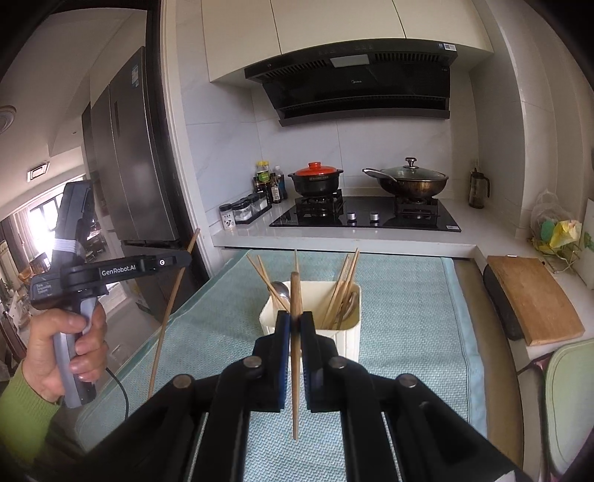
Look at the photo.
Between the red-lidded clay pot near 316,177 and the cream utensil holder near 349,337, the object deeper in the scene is the red-lidded clay pot.
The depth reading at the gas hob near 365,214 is 91 centimetres.
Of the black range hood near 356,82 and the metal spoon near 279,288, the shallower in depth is the metal spoon.
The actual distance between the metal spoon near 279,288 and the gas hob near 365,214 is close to 63 centimetres.
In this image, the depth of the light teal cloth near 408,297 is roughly 53 centimetres.
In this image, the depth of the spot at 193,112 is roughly 78 centimetres.
